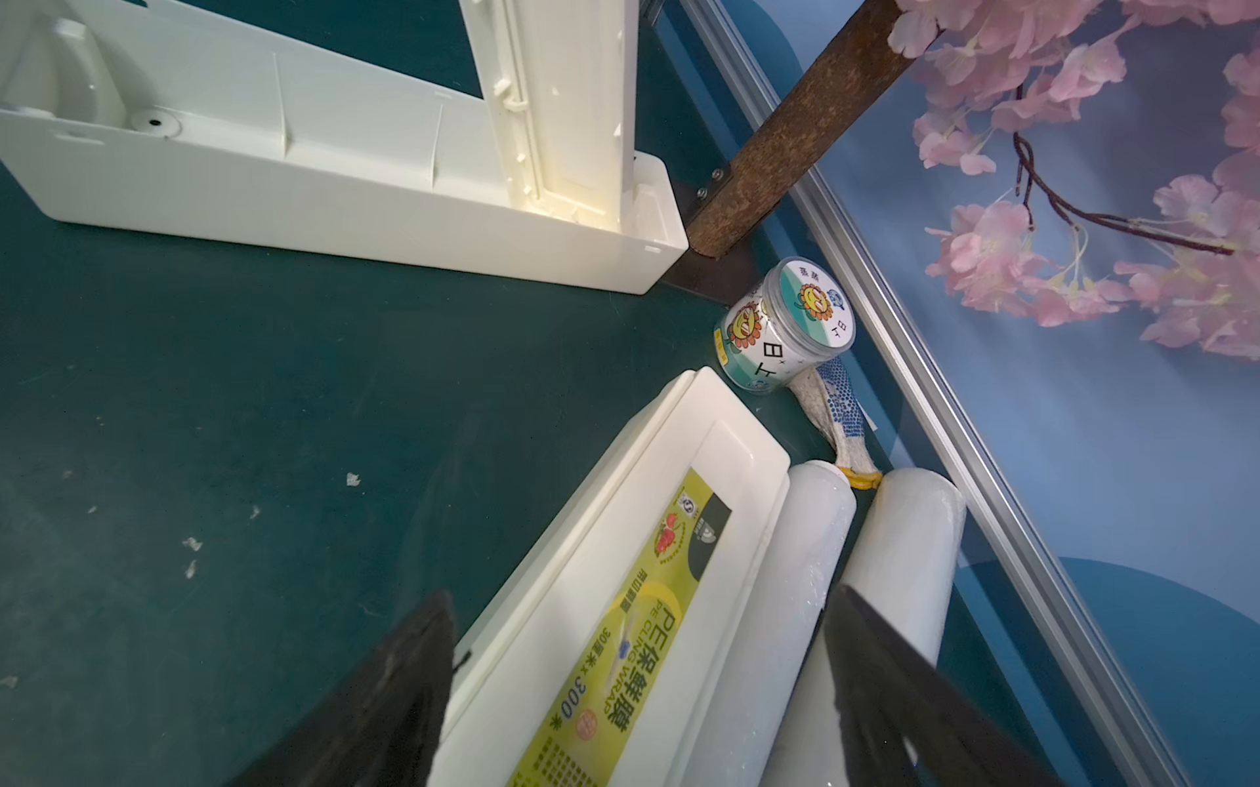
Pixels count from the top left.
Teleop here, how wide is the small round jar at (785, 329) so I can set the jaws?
Somewhere near 74 millimeters.

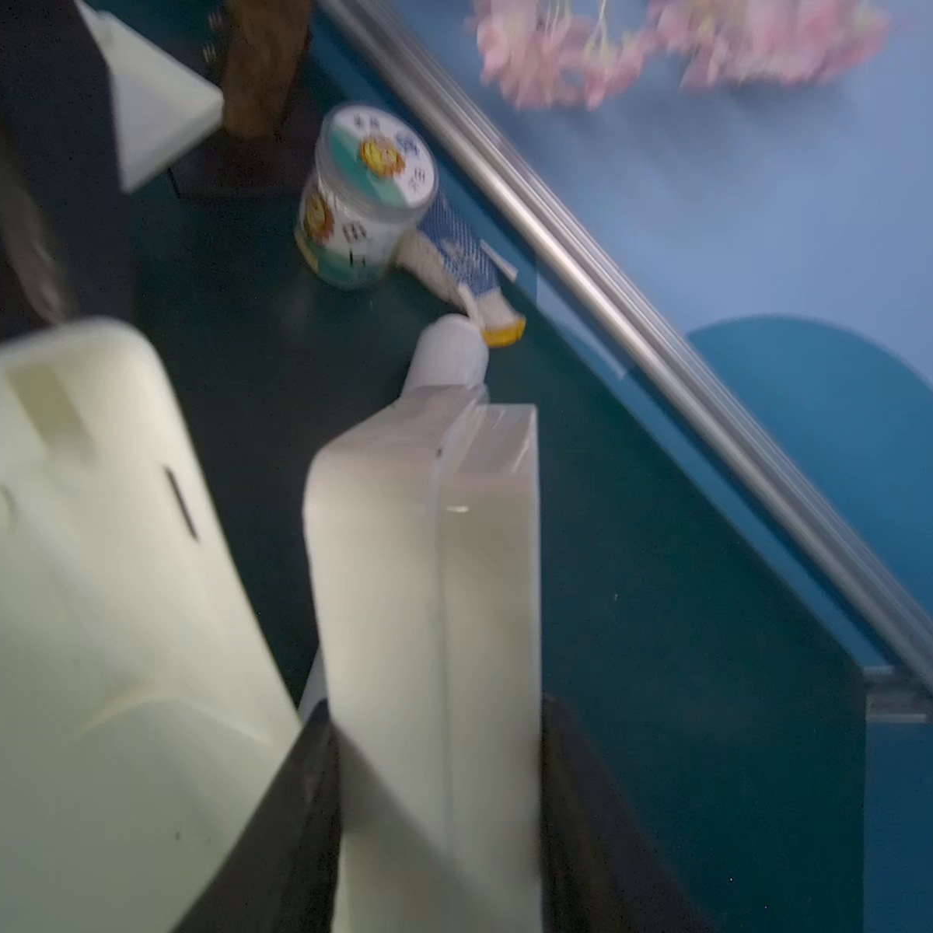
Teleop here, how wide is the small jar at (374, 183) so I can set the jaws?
Somewhere near 80 millimeters.

